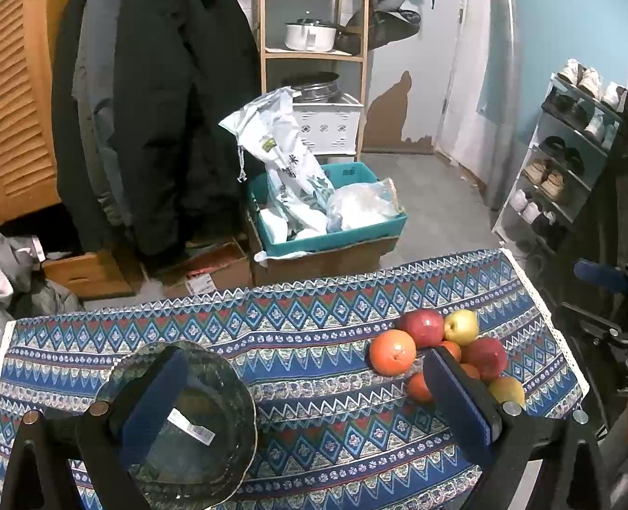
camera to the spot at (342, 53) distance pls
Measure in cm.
67.9 centimeters
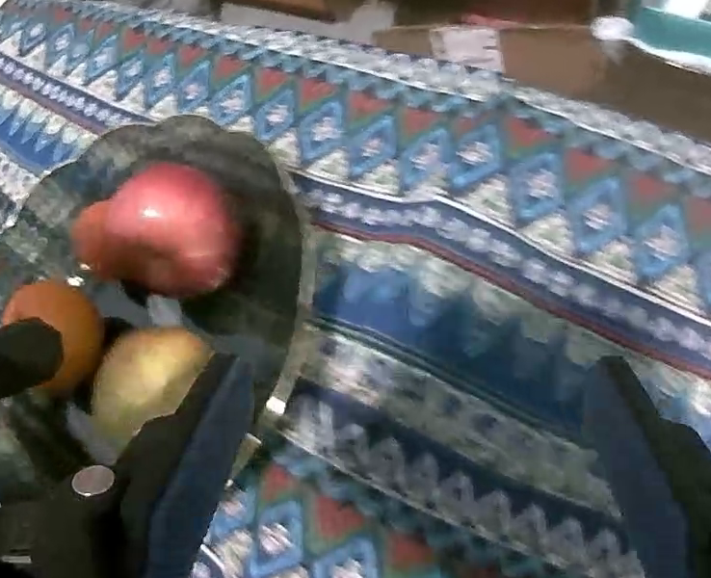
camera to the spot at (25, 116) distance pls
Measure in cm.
44.0 centimeters
